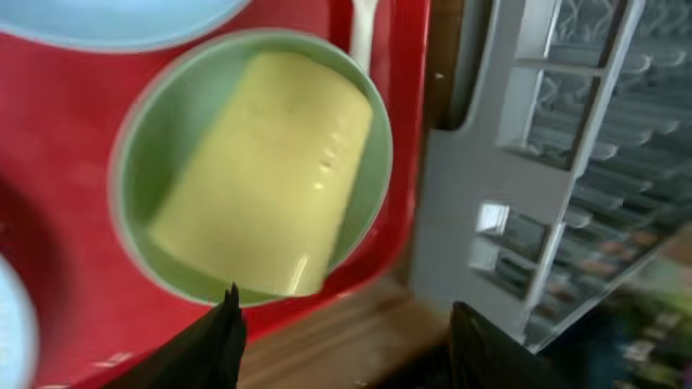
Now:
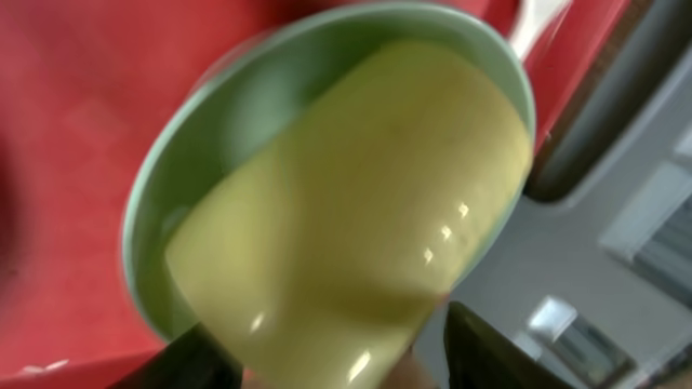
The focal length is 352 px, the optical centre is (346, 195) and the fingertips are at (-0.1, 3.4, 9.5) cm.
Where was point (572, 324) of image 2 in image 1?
[508, 216]
